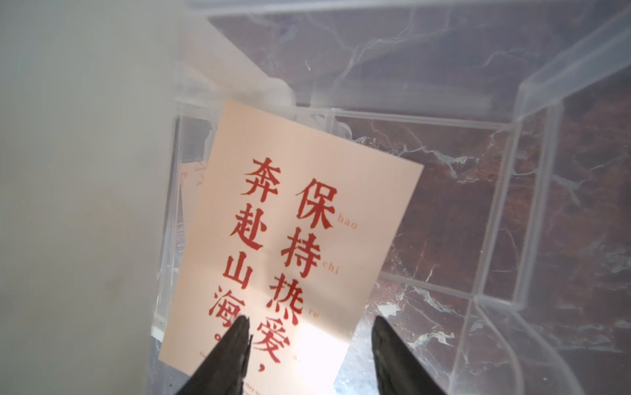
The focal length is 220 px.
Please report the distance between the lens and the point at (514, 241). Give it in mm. Depth: 192 mm.
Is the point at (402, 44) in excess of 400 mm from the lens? no
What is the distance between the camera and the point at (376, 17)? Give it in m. 0.216 m or so.
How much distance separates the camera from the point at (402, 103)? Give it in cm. It's 21.3 cm away.
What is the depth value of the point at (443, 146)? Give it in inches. Close to 8.1 in.
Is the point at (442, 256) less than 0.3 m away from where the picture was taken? yes
